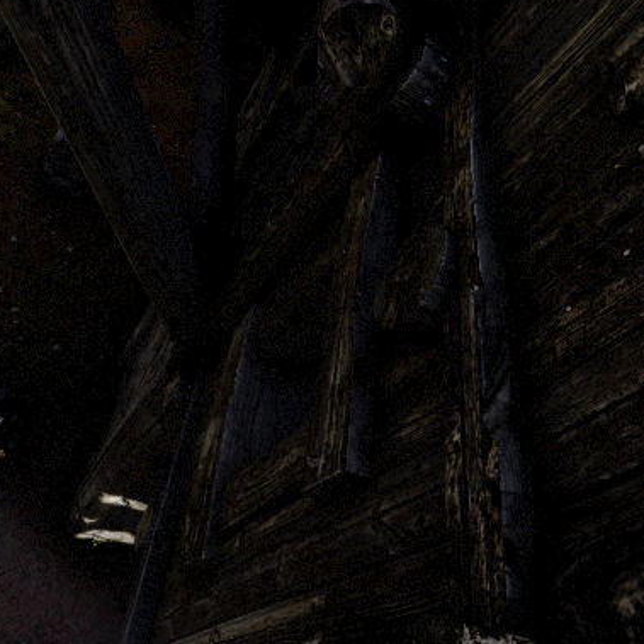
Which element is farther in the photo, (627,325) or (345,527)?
(345,527)

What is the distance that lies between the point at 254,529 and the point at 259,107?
492cm

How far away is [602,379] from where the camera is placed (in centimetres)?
99

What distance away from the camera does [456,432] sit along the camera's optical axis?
1.12 m

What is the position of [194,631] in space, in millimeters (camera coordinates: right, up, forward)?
(-553, -1345, 2294)

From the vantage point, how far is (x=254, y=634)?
1732 mm

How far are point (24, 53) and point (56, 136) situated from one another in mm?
7785

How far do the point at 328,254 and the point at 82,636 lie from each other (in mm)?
7225

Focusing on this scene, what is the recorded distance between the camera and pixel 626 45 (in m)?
1.23

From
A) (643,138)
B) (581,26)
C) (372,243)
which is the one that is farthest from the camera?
(372,243)

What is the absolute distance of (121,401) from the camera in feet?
24.7

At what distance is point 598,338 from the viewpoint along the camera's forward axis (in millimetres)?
1026

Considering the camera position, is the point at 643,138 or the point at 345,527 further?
the point at 345,527

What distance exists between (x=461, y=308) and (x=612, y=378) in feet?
1.28

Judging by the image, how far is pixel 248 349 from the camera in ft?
9.69

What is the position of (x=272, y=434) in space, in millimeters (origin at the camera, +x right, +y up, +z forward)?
(-257, -589, 2800)

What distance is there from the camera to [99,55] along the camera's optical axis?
8.12ft

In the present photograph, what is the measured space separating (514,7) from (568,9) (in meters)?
0.32

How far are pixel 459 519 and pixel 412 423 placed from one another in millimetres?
458

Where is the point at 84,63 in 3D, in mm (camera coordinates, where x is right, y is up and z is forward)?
(-1058, 1141, 2458)

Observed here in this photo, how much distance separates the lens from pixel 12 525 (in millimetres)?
7373

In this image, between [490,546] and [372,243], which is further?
[372,243]

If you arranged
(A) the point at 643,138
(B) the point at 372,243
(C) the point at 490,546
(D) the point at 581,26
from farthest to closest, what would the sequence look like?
(B) the point at 372,243, (D) the point at 581,26, (A) the point at 643,138, (C) the point at 490,546
